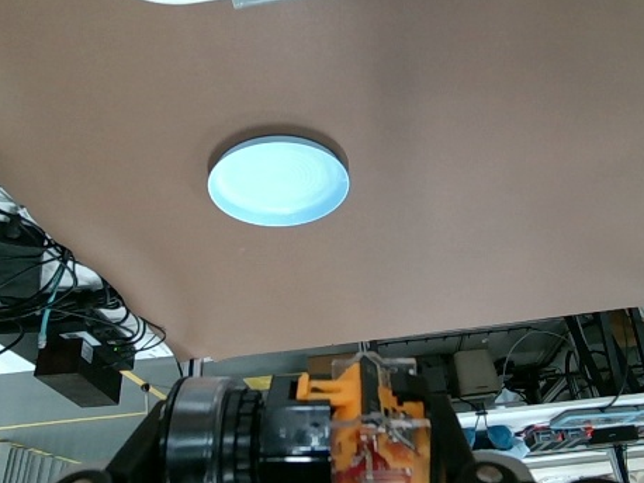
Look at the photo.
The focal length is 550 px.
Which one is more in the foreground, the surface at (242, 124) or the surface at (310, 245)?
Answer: The surface at (242, 124) is in front.
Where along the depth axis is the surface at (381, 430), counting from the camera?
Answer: About 12.9 cm.
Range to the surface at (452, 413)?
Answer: It's about 14.2 cm away.
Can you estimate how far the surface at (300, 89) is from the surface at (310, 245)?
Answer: The distance is about 34.9 cm.
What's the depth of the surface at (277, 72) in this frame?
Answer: Its depth is about 57.6 cm.
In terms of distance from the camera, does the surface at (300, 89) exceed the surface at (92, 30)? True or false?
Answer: True.
